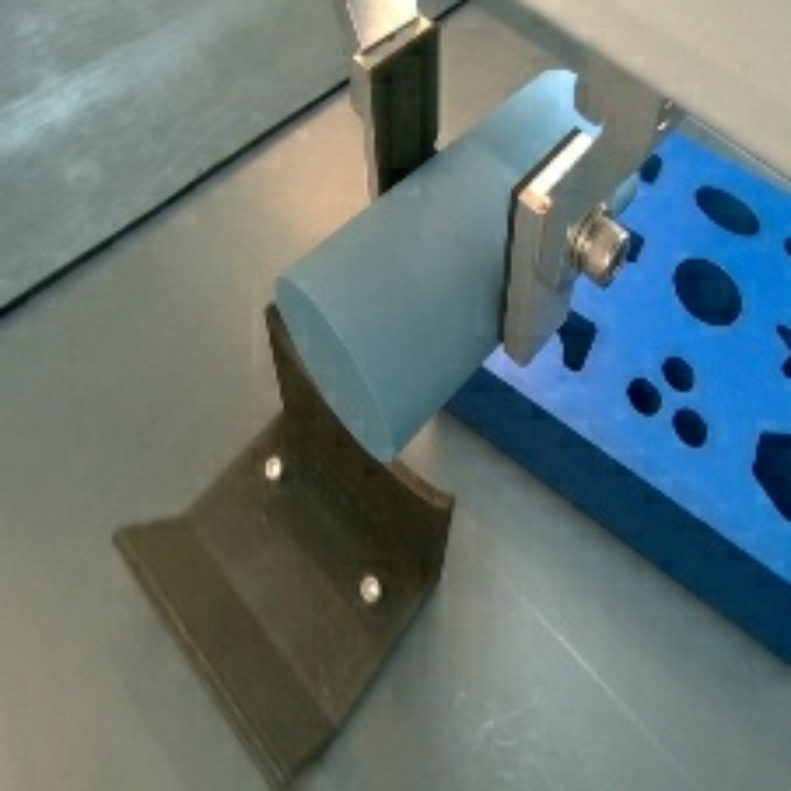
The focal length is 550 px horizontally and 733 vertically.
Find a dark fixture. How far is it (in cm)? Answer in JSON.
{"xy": [302, 586], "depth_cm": 28.0}
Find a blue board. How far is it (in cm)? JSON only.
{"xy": [719, 390], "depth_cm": 30.4}
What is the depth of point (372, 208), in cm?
14.2
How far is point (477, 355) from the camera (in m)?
0.145
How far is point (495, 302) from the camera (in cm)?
14.2
